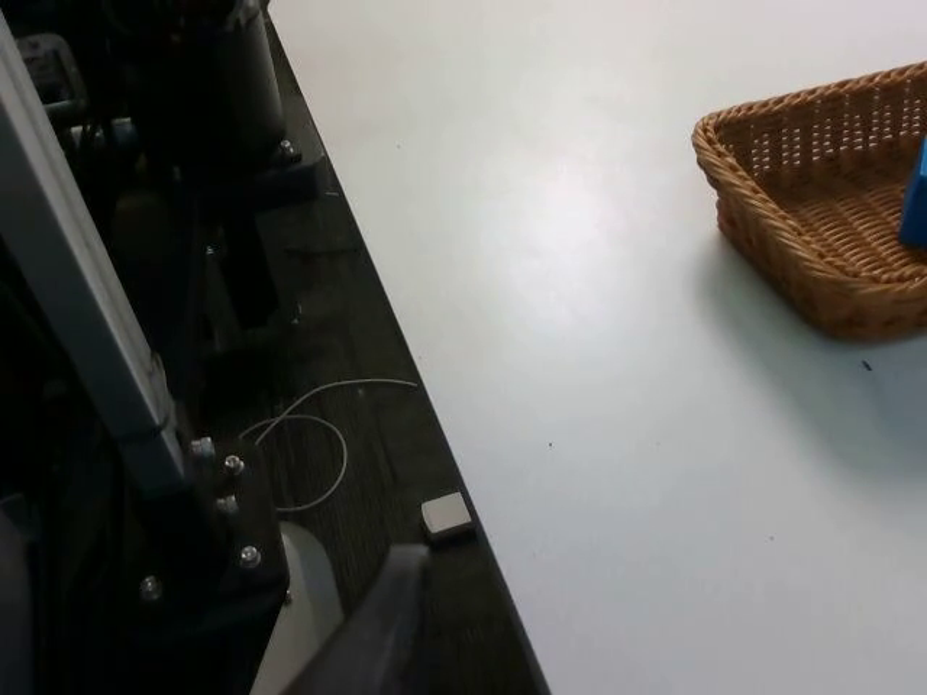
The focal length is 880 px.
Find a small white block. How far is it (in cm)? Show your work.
Location: (448, 514)
Edges: (439, 496), (453, 544)
Size in the image = sqrt((453 - 439)^2 + (544 - 496)^2) = 50 px
Physical size ≈ 7.3 cm
Depth = focal length * physical size / size in the image = 880 * 7.3 / 50 = 128.5 cm
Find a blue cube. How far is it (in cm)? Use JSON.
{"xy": [916, 194], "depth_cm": 55.5}
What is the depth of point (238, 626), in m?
0.37
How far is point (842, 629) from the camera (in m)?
0.41
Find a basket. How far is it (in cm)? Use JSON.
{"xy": [784, 188], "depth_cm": 62.8}
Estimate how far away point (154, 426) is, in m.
0.31
